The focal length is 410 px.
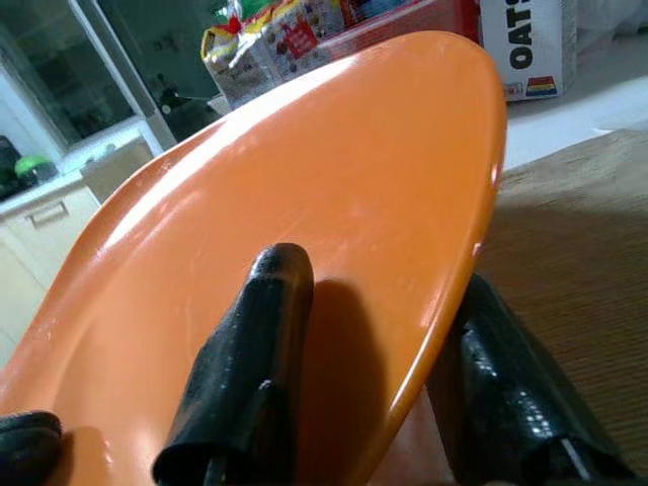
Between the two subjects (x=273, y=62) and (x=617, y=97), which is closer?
(x=617, y=97)

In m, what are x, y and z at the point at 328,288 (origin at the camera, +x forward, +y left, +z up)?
(0.102, -0.001, -0.012)

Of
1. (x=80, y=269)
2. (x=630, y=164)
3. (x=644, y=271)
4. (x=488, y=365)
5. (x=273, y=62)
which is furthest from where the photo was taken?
(x=273, y=62)

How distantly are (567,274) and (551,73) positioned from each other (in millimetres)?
178

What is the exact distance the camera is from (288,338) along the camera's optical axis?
0.064 metres

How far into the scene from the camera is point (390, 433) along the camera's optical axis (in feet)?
0.211

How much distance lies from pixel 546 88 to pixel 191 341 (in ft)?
0.812

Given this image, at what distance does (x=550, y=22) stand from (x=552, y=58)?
0.020 m

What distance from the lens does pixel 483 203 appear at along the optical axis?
7.9 centimetres

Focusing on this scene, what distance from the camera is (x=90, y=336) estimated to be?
198 mm

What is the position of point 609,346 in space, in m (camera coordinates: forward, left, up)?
(0.095, -0.066, -0.025)

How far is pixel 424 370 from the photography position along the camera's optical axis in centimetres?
6.8

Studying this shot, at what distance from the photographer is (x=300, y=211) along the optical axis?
0.138 metres

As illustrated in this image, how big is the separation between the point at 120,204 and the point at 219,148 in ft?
0.268

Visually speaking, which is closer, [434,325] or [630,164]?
[434,325]

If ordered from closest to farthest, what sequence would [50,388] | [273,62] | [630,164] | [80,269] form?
[630,164], [50,388], [80,269], [273,62]

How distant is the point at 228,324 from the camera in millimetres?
68

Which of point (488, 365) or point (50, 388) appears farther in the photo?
point (50, 388)

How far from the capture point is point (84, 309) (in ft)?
0.726

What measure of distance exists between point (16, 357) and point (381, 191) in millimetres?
228

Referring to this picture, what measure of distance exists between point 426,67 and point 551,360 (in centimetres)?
9.8

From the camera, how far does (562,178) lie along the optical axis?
0.545 feet

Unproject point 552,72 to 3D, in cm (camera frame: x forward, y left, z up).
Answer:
(24.3, -13.6, 9.9)
